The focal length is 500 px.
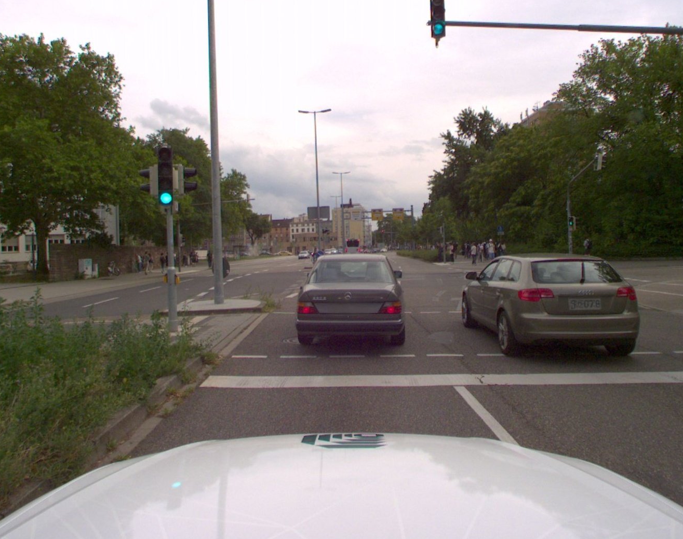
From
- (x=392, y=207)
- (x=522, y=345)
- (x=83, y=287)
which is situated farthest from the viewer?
(x=392, y=207)

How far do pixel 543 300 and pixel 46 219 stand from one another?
37146 mm

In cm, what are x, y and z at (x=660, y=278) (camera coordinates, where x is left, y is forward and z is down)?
(-1249, 1990, 34)

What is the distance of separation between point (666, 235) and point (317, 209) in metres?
24.4

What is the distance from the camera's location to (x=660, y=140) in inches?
1246

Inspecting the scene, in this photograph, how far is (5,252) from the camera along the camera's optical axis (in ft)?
185

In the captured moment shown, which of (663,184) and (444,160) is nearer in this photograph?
(663,184)

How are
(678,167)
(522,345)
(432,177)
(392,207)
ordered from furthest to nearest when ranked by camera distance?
(392,207) > (432,177) > (678,167) > (522,345)

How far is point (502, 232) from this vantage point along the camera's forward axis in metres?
48.5

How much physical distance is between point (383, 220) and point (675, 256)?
4689 centimetres

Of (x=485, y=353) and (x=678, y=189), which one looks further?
(x=678, y=189)

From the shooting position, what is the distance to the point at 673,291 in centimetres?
1517

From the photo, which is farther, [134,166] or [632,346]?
[134,166]

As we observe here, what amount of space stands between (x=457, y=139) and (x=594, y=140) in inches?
1013

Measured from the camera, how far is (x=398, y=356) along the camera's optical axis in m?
7.08

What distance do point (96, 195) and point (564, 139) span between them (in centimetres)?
3256

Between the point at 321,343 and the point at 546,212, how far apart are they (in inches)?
1500

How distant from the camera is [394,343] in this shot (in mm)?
7544

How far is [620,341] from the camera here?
247 inches

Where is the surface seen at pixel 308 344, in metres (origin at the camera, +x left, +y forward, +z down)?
(0.51, 7.95, 1.15)

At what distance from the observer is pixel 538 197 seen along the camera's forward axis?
42.0 m

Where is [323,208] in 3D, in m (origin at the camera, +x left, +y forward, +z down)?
(1.46, 39.68, -4.82)

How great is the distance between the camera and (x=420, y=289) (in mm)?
17844
